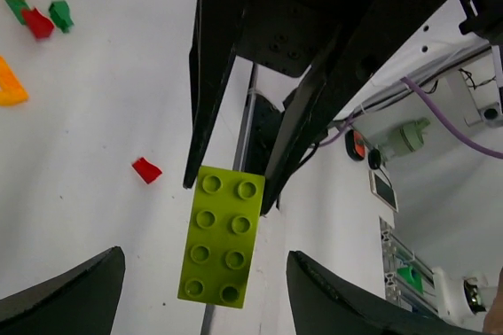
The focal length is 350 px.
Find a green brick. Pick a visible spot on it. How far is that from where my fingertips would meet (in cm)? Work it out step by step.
Where the fingertips would meet: pixel (204, 256), depth ~ 14.9 cm
Green brick: pixel (228, 197), depth ~ 15.6 cm
Forward = object depth - fingertip depth = 15.6 - 14.9 = 0.7 cm
Right of the fingertips ~ 1.1 cm
Down from the fingertips ~ -2.6 cm
Total distance = sqrt(forward**2 + right**2 + down**2) = sqrt(0.7**2 + 1.1**2 + (-2.6)**2) = 2.9 cm
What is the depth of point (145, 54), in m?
0.50
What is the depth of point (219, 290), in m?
0.16
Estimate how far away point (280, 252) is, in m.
0.59
